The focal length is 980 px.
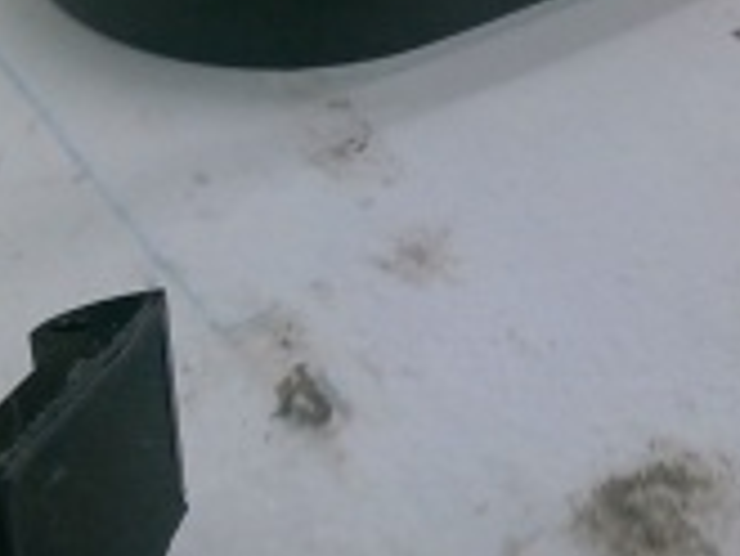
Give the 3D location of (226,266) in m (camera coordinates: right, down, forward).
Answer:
(-0.030, -0.002, 0.209)

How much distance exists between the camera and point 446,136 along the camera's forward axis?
9.41 inches

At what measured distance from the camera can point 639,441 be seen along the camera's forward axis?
178 mm

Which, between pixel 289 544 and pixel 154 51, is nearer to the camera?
pixel 289 544

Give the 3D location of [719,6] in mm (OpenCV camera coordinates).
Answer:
(102, -79, 281)

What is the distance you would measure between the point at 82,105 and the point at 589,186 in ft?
0.410

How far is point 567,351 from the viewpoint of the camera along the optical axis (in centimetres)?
19.3

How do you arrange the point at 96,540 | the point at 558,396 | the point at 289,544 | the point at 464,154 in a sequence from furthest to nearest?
the point at 464,154 → the point at 558,396 → the point at 289,544 → the point at 96,540

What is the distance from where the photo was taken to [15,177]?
0.751ft

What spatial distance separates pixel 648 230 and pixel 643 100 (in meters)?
0.049

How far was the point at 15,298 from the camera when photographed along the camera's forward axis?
0.203m

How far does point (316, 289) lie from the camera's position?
0.205 metres

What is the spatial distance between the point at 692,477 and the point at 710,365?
0.028m

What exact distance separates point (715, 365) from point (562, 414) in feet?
0.114

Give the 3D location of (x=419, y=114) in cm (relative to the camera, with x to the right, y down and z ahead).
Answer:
(1.3, -4.0, 24.5)

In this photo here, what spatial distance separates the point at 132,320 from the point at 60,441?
0.021m

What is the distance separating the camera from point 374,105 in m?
0.248

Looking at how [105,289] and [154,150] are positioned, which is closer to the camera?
[105,289]

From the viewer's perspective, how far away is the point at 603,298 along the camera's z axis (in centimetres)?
20.3

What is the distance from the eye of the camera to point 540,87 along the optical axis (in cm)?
25.4

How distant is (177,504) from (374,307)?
0.326 feet

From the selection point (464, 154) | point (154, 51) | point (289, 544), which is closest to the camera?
point (289, 544)
